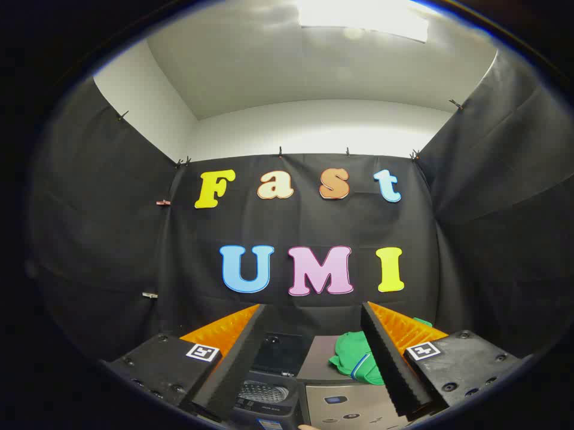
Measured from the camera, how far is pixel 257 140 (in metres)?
1.663

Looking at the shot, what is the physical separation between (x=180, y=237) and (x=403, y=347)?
128.5 centimetres

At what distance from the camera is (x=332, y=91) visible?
1.740 metres

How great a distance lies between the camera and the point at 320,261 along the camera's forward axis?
3.245 feet

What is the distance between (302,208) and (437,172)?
91.7 centimetres

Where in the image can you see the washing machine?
(269, 387)

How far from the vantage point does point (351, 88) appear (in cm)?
164.7

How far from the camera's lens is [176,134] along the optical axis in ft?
5.713

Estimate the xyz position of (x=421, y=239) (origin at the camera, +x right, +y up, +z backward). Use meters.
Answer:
(0.789, -0.164, -0.950)

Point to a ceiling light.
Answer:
(362, 15)

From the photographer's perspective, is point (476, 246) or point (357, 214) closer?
point (476, 246)

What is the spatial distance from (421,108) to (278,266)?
268.5cm

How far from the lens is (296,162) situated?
131.8 cm

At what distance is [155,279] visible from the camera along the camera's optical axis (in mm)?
946

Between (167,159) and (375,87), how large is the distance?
2.190m

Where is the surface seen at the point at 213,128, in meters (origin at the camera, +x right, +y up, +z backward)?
(-0.862, 1.110, -1.907)

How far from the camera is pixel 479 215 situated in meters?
0.581

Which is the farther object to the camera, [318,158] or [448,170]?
[318,158]

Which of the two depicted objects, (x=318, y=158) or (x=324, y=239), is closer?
(x=324, y=239)
